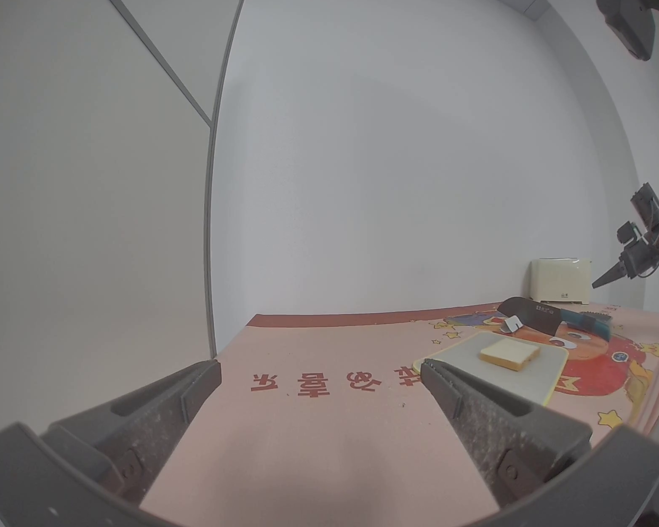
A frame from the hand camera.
point (394, 86) z distance from camera: 25.7 in
point (414, 302) range from camera: 26.5 in
point (466, 233) → point (414, 302) length: 11.8 in
sensor-to-point (368, 210) distance: 25.8 in
est. distance point (424, 203) to point (431, 157): 6.7 in
measured depth of point (431, 157): 26.4 in
